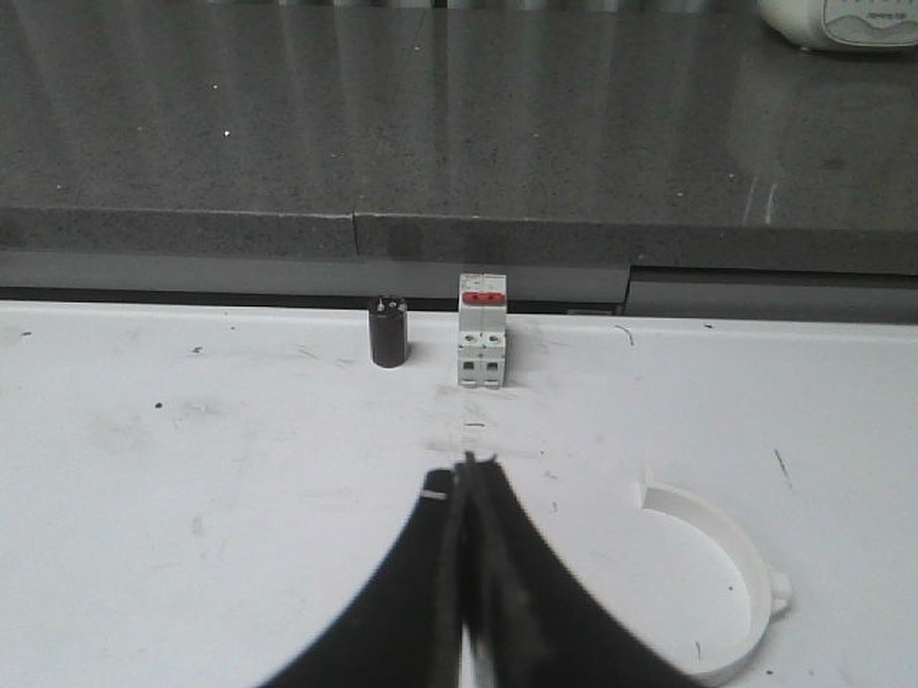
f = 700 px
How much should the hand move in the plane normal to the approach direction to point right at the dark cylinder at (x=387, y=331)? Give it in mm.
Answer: Left: 57 mm / down: 122 mm.
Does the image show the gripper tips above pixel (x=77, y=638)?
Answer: Yes.
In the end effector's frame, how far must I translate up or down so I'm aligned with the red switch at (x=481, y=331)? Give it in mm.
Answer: Down: 116 mm.
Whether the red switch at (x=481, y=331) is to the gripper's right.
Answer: Yes.
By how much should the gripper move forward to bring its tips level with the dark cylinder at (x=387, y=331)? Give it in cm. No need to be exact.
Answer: 41 cm.
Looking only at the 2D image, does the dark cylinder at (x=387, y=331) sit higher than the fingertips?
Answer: Yes.
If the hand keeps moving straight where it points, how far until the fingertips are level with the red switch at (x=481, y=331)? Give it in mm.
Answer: 392 mm.
